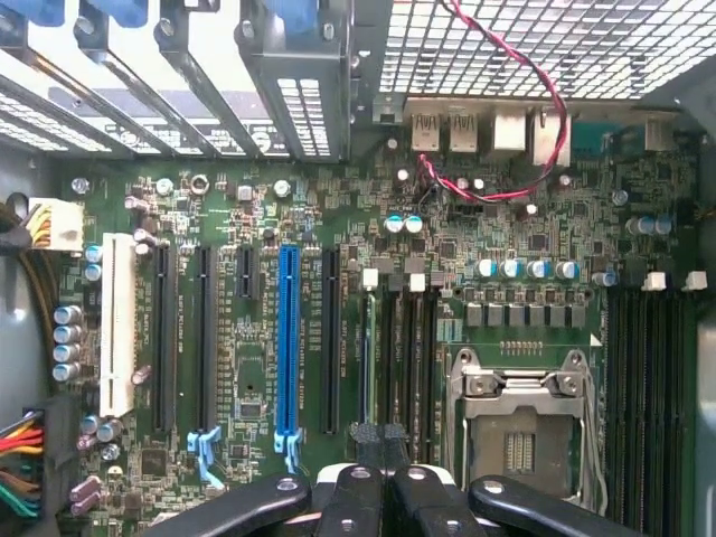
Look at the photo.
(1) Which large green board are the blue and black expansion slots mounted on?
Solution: The motherboard
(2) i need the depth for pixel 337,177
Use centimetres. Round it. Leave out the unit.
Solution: 22
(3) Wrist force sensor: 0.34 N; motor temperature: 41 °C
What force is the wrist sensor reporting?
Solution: The wrist force sensor is reporting 0.34 N.
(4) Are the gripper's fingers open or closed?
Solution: Closed
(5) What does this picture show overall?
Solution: It shows a robot gripper over a green computer motherboard inside a metal case, with expansion slots, memory slots and a processor socket in view.
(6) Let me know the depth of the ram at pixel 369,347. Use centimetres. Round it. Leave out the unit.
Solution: 21
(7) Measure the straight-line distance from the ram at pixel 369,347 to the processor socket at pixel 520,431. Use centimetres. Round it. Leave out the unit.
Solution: 9
